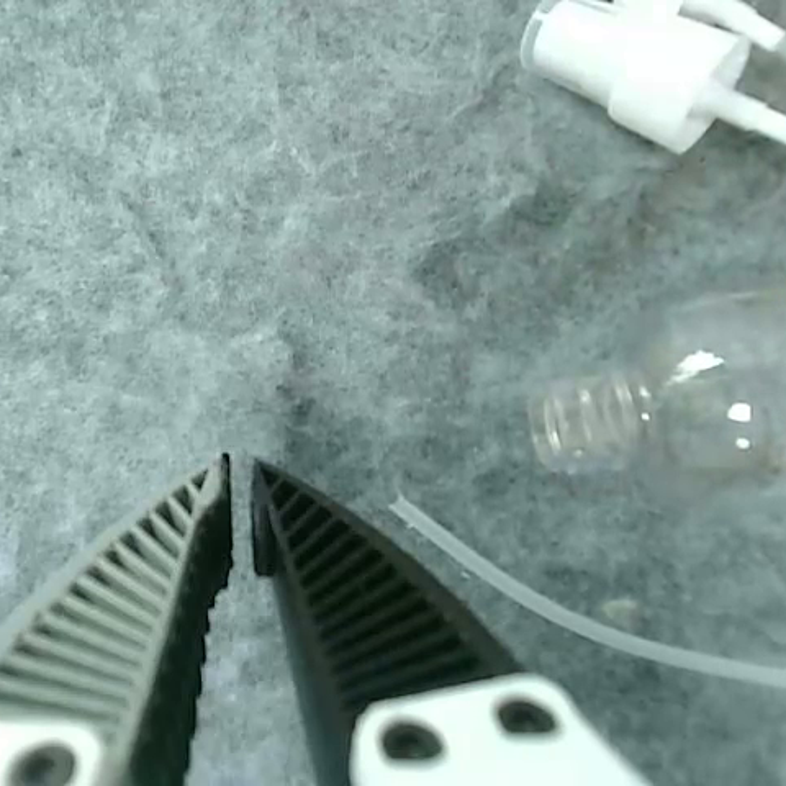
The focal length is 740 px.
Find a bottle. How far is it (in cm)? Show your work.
Location: (722, 405)
Edges: (682, 305), (682, 496)
Size in the image = 496 - 305 = 191 px
Actual size ≈ 4.1 cm
Distance = focal length * actual size / size in the image = 740 * 4.1 / 191 = 15.9 cm
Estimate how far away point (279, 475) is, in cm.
12.8
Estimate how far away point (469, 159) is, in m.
0.168
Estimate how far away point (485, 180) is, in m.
0.167
